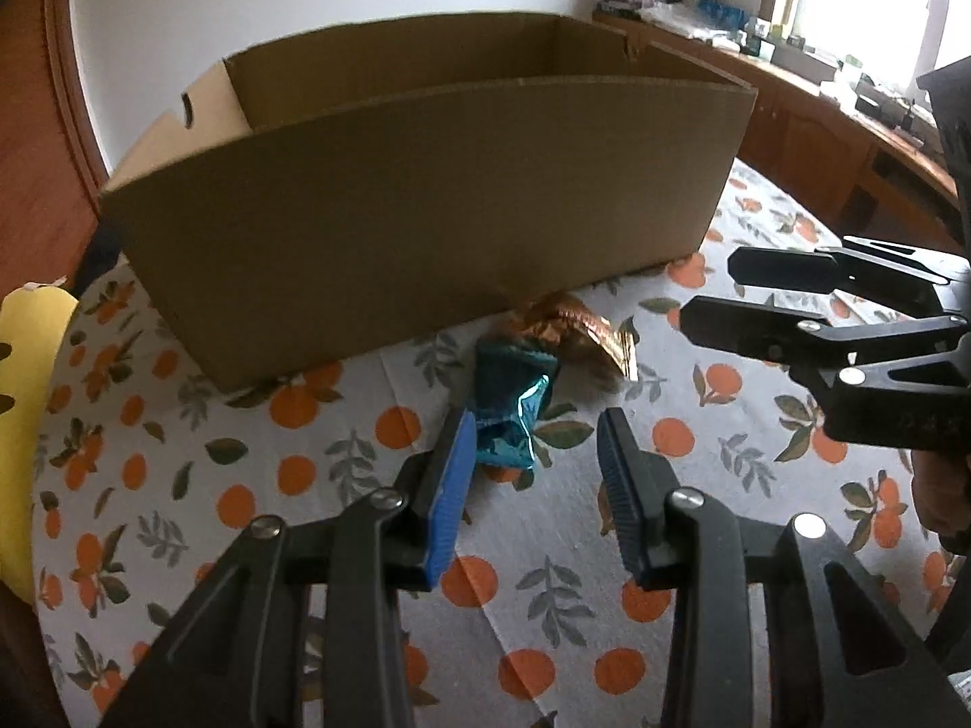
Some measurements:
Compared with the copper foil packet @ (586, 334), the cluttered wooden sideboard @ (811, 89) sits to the right in the photo.
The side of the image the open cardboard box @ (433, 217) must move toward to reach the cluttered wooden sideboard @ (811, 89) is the right.
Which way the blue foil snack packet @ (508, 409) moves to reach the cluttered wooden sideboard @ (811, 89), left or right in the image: right.
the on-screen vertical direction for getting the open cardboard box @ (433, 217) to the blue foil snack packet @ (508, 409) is down
